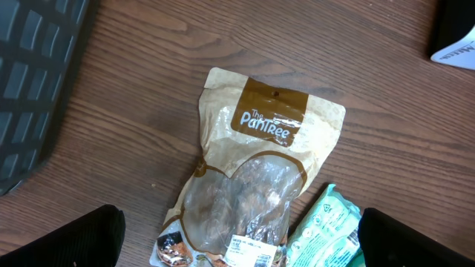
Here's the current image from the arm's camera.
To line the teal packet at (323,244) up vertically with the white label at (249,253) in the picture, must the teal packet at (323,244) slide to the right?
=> No
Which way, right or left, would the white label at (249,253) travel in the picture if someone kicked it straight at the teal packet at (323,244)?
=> Right
